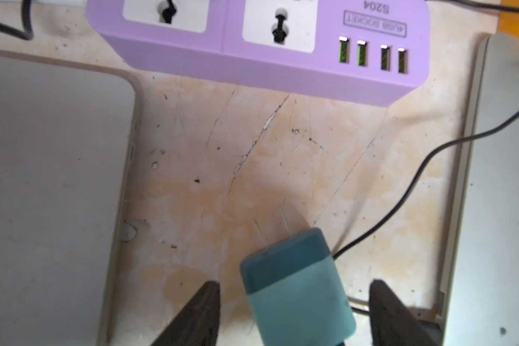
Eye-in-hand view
The in-plane displacement between the gripper axis and the power strip near [264, 63] amounts to 1 centimetre to the left and 7 centimetres up.
The remaining forward travel before the fingers are even with the power strip near [264, 63] is 6 centimetres.
